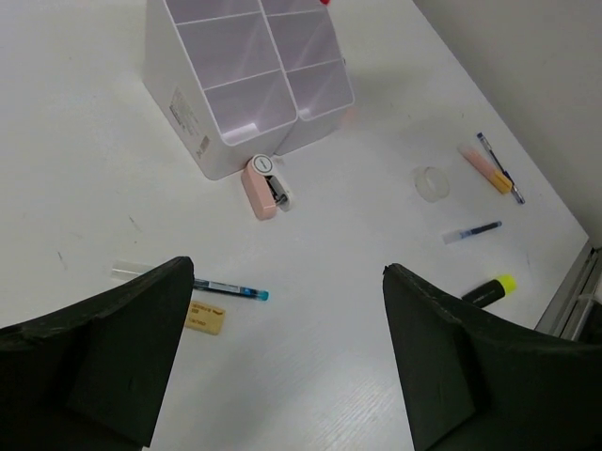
- How far apart are the fingertips and the blue pen @ [222, 289]? (Unit: cm) Return JSON.
- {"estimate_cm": 21}
- how far is the tan eraser @ [205, 317] off the gripper centerline, left or right? (Unit: cm) Return JSON. Count left as positive.
- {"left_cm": 8}
- Say whether the yellow-and-black highlighter @ [488, 291] is less than 30 centimetres from the pincer tips. Return JSON.
- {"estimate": false}
